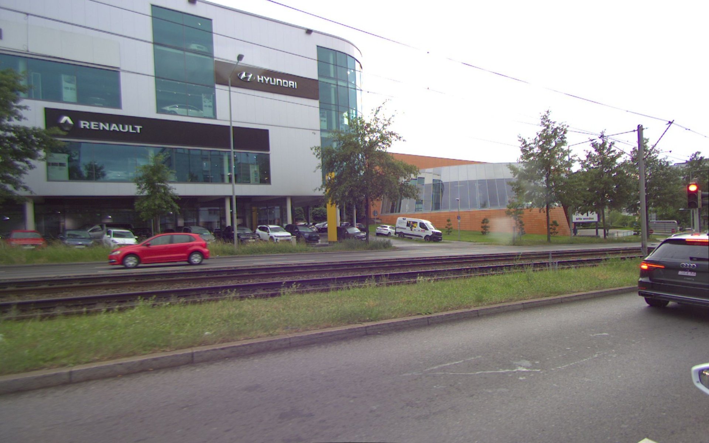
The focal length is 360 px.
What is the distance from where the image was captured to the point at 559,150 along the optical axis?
126 ft

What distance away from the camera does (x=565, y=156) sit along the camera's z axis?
4060 cm

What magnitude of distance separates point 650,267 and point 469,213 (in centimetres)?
5252

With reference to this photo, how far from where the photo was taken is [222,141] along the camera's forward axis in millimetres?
32956

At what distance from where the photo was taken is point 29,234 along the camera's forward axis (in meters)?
23.2

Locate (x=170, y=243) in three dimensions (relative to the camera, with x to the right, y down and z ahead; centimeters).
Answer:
(-811, 80, 1575)

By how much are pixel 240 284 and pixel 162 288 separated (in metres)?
1.72

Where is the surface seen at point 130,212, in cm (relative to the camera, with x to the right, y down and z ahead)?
(-2313, -112, 3710)

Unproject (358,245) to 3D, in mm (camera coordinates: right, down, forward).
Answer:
(69, 1574, 27956)

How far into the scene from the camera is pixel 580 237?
43607mm

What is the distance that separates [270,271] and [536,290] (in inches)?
297

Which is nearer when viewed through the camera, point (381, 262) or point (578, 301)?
point (578, 301)

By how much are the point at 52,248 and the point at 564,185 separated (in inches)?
1728

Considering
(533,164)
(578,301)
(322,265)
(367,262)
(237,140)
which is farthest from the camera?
(533,164)

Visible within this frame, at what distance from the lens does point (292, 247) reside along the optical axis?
25.1 m

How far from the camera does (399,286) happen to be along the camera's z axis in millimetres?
7800

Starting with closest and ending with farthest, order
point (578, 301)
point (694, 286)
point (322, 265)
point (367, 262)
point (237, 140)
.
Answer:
point (694, 286), point (578, 301), point (322, 265), point (367, 262), point (237, 140)

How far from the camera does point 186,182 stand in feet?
103

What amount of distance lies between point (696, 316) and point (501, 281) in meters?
3.40

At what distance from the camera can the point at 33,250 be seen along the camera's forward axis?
18.6 meters

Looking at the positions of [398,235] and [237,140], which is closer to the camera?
[237,140]

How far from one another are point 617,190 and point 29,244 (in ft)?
188
